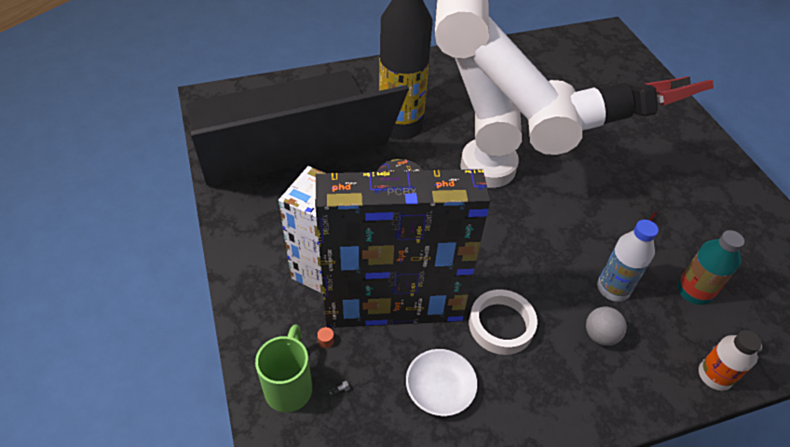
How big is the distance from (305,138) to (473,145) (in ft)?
1.029

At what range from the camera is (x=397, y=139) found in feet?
3.948

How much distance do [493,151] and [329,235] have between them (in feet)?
1.369

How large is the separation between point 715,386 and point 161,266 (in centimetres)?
143.5

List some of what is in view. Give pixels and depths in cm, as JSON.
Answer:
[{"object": "bottle", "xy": [628, 262], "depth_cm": 91.4}]

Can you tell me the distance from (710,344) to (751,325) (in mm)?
83

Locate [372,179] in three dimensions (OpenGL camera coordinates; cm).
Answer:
(-2.7, 5.3, -75.2)

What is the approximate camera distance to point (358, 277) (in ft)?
2.756

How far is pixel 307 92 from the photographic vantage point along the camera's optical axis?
1264 millimetres

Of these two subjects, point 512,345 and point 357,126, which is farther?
point 357,126

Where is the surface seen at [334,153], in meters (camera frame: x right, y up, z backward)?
(-0.110, 0.129, -1.150)

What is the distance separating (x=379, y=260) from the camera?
0.814m

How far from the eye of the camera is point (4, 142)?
2.070 meters

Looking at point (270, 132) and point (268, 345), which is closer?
point (268, 345)

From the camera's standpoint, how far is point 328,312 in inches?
35.59

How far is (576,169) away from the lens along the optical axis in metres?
1.170

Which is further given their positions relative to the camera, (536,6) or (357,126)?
(536,6)

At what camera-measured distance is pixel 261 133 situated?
0.972 meters
